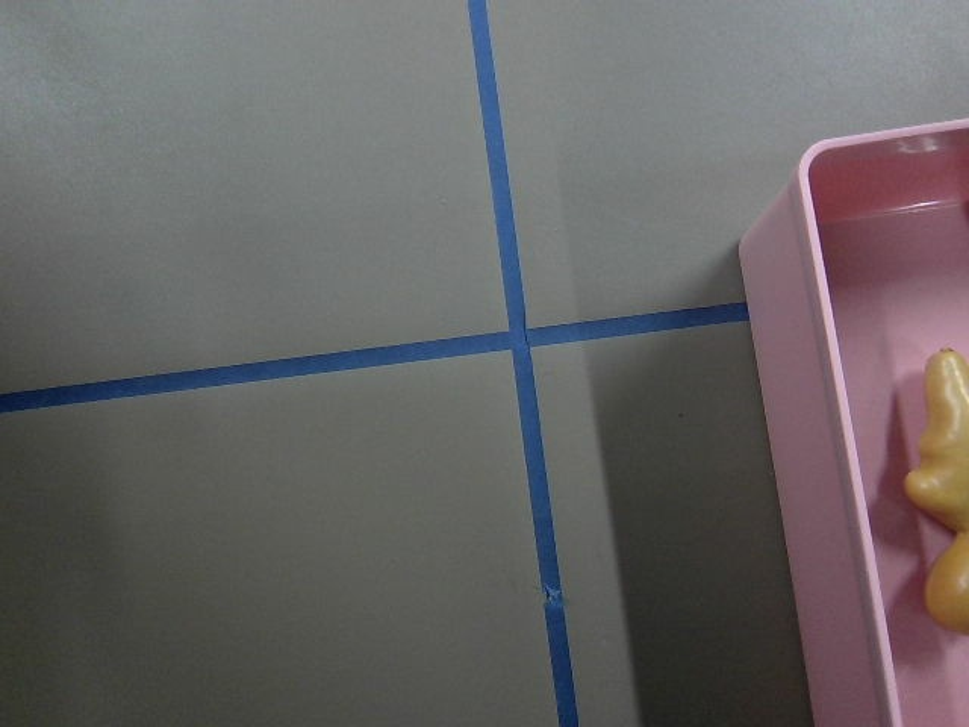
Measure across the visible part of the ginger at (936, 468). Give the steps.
Physical span: about 13.2 cm
Edge pixels: (936, 353), (936, 621)
Span in pixels = 621 - 353 = 268 px
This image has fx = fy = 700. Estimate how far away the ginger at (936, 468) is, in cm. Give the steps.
Depth = focal length * physical span / span in pixels = 700 * 13.2 / 268 = 34.5 cm
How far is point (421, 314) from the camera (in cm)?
38.1
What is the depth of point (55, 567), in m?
0.38
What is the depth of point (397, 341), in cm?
38.0
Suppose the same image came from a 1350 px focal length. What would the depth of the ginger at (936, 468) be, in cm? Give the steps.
Depth = focal length * physical span / span in pixels = 1350 * 13.2 / 268 = 66.5 cm
